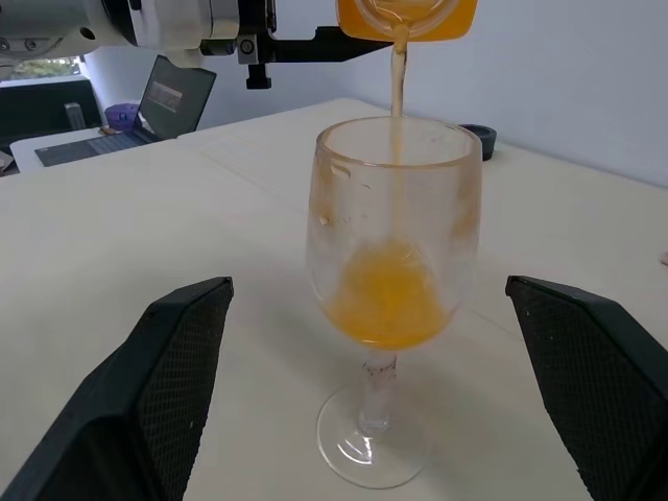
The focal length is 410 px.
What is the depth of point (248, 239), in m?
0.41
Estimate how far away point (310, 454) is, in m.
0.23
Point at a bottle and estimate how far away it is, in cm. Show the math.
Location: (432, 20)
Edge pixels: (338, 20), (472, 20)
Span in pixels = 472 - 338 = 134 px
Actual span ~ 5.8 cm
Distance = focal length * actual span / span in pixels = 410 * 5.8 / 134 = 17.7 cm
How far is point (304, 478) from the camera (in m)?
0.21
